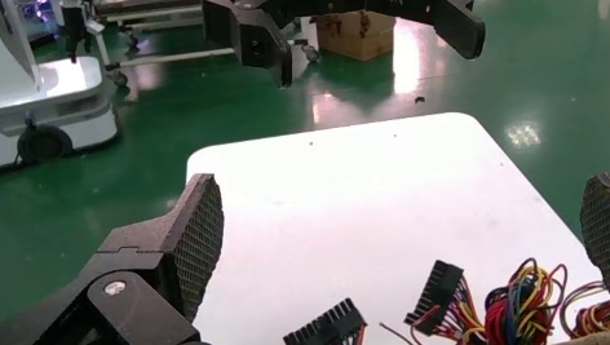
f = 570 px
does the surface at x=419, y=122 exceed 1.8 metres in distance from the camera No.
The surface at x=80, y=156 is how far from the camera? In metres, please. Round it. 2.5 metres.
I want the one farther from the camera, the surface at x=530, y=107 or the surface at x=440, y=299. The surface at x=530, y=107.
